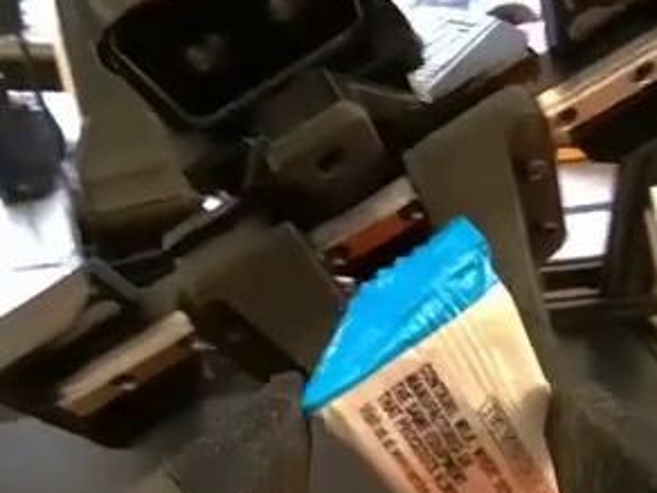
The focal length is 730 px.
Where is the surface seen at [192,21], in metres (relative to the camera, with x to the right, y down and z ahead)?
(-0.025, -0.041, 0.136)

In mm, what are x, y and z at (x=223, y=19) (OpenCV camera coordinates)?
(-19, -42, 138)

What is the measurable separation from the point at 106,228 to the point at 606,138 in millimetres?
355

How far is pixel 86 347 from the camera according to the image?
0.17 m

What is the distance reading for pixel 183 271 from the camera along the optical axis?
0.16 metres

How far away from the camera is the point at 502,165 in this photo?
14.6 cm

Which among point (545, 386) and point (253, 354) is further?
point (253, 354)

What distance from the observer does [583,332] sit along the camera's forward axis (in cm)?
53.4

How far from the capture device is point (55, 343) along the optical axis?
0.16 m

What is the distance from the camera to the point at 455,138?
0.15 metres

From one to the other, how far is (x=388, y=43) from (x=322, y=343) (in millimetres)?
67

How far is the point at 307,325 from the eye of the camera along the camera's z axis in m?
0.15

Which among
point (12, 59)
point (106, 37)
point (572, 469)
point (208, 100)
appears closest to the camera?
point (572, 469)

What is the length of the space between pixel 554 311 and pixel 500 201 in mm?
417

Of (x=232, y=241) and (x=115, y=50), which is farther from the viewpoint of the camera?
(x=232, y=241)

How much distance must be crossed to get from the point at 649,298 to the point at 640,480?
1.647 feet

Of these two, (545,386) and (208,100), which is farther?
(208,100)

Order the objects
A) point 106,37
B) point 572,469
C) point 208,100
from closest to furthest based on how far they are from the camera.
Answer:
point 572,469 < point 106,37 < point 208,100

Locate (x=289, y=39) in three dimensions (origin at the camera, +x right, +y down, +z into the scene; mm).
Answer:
(-8, -41, 149)

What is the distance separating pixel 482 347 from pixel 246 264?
0.07m

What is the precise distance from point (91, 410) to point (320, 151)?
3.18 inches

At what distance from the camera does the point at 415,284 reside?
110 mm

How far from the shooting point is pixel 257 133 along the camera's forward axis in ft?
0.51
